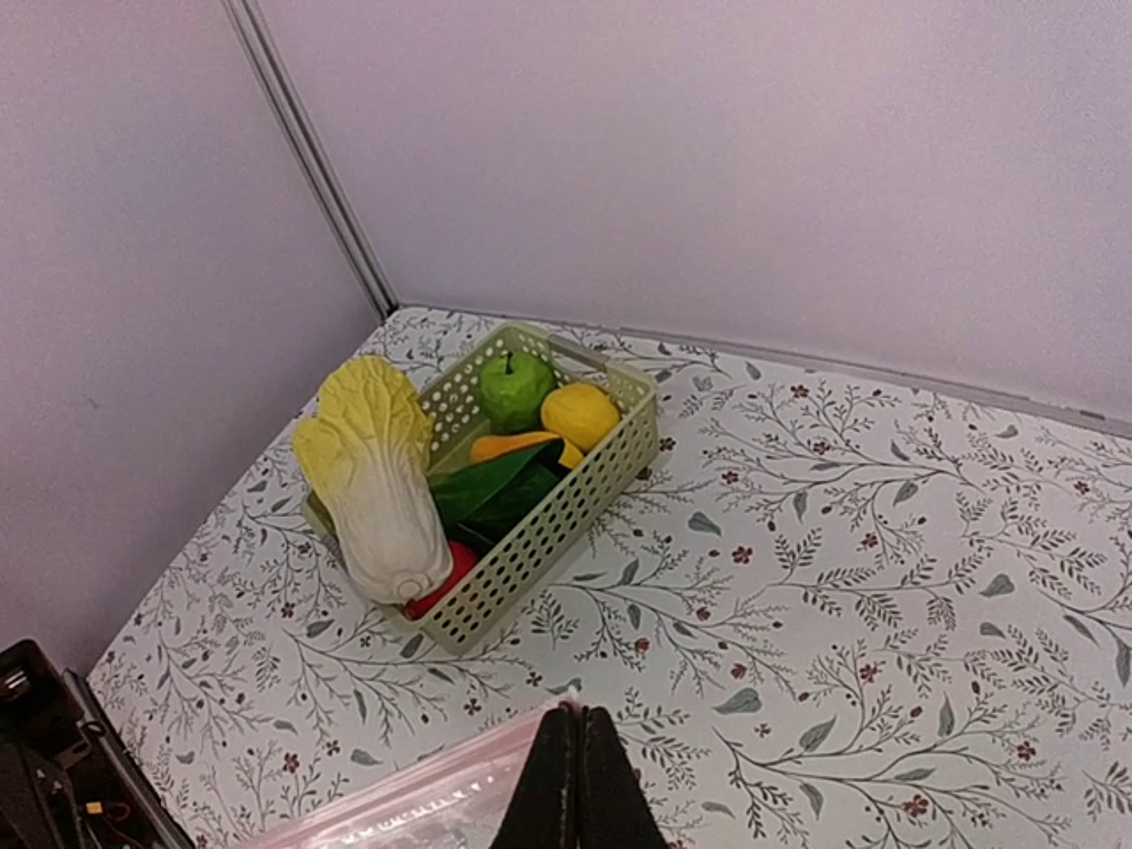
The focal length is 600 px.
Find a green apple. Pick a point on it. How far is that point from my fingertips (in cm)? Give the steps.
Where the fingertips would meet: pixel (576, 730), depth ≈ 9.3 cm
Green apple: pixel (517, 381), depth ≈ 58.8 cm
Ahead = object depth - fingertip depth = 58.8 - 9.3 = 49.5 cm
Right of the fingertips ≈ -5.1 cm
Down from the fingertips ≈ -9.2 cm
Straight-line distance = √(ahead² + right² + down²) = √(49.5² + (-5.1)² + (-9.2)²) = 50.6 cm
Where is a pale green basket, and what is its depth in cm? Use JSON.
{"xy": [481, 602], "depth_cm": 45.6}
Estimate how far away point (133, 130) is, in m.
0.529
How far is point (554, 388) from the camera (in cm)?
60.8
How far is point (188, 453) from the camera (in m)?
0.690
